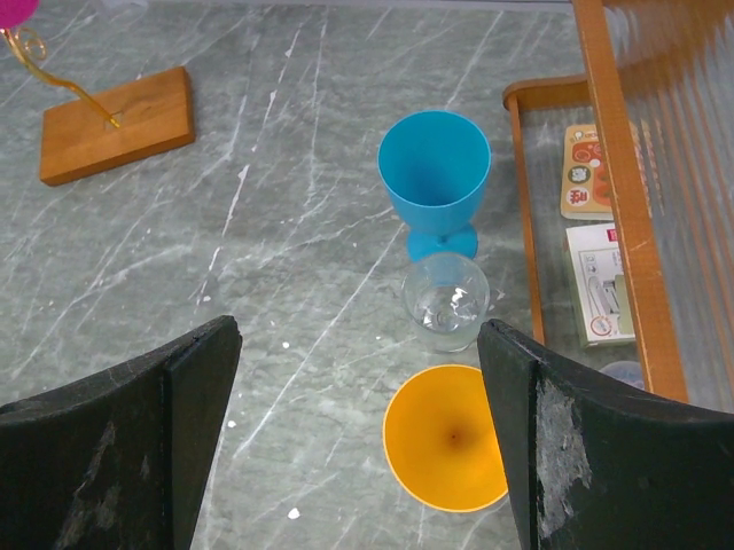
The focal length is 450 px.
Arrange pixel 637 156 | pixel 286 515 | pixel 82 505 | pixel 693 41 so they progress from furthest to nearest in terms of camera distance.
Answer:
pixel 286 515, pixel 693 41, pixel 637 156, pixel 82 505

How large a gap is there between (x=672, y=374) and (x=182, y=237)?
503 millimetres

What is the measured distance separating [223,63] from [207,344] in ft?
2.044

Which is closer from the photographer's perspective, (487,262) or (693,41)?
(693,41)

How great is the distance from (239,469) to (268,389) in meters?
0.080

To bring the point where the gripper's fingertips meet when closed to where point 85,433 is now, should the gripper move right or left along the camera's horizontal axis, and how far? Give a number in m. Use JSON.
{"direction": "left", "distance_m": 0.041}

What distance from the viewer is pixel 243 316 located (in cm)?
49.2

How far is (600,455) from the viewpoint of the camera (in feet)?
0.246

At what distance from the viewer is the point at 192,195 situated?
1.836 feet

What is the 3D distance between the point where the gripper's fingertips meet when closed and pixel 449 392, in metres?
0.185

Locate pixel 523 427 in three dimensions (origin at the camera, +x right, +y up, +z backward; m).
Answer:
(0.036, -0.039, -0.111)

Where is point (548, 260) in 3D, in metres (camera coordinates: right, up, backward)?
(0.176, 0.011, -0.458)

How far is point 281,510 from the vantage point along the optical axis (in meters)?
0.418

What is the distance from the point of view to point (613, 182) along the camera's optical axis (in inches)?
12.31

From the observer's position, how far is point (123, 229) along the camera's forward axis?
0.559 metres

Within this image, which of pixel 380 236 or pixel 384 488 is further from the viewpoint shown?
pixel 380 236

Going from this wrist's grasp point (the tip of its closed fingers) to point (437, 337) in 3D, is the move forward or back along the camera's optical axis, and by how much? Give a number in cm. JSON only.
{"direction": "forward", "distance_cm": 20.1}

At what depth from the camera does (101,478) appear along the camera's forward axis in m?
0.072

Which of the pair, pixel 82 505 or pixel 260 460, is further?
pixel 260 460

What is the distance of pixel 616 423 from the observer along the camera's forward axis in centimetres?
7.0

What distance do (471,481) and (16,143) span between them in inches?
29.54

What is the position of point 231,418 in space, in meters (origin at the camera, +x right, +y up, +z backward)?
(-0.147, -0.149, -0.455)

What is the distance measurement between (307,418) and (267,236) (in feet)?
0.687

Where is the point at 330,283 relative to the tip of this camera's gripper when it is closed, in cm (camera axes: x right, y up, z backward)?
(-4.5, 0.4, -33.9)

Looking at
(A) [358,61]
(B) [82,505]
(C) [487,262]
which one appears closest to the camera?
(B) [82,505]

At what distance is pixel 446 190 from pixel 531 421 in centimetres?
32.8

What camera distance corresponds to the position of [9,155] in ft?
2.094
